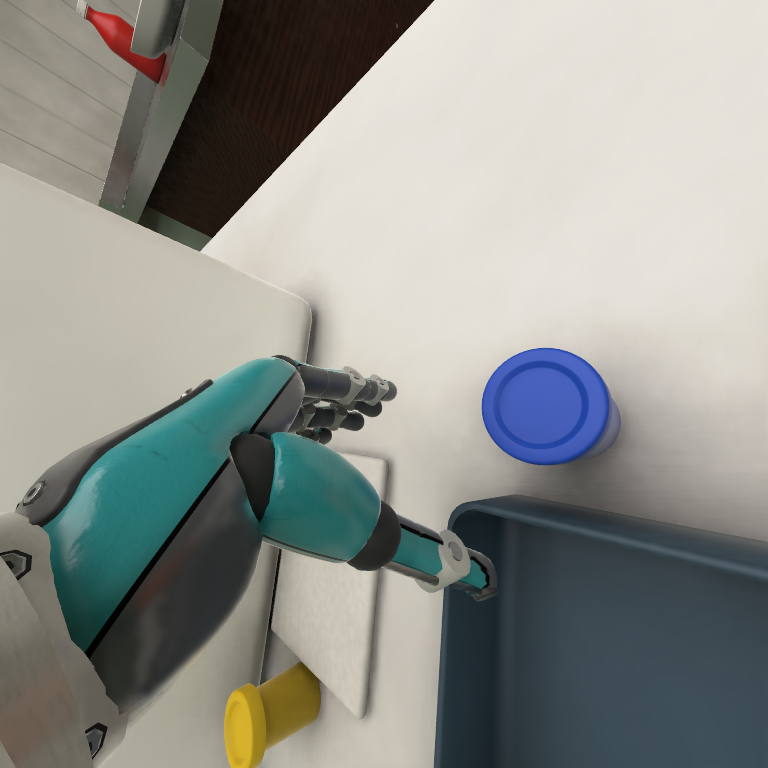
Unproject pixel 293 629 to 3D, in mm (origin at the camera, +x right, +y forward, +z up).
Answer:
(-68, 232, -184)

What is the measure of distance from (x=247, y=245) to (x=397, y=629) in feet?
1.76

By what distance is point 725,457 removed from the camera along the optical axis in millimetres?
107

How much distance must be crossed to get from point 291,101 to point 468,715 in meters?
1.44

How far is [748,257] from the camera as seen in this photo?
0.11 m

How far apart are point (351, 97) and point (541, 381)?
415 mm

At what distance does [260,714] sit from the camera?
183 mm

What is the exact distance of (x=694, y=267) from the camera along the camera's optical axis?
0.401 feet

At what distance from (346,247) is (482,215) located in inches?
5.65

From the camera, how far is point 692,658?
10.2cm

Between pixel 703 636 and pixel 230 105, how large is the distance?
1.29 meters

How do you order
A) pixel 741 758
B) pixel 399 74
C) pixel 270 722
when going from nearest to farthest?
pixel 741 758
pixel 270 722
pixel 399 74

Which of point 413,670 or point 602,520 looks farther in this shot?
point 413,670

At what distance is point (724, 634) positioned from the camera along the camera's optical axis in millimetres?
98

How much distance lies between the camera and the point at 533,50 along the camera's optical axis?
194mm

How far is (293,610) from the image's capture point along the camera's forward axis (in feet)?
0.77

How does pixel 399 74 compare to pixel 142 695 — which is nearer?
pixel 142 695

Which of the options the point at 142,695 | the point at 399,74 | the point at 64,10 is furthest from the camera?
the point at 64,10

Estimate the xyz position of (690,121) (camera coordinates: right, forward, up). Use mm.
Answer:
(131, 132, 112)

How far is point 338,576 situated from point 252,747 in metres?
0.09

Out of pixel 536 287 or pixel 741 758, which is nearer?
pixel 741 758

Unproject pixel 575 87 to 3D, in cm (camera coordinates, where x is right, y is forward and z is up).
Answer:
(10.6, 17.0, 16.3)

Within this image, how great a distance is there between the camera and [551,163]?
17.1 centimetres
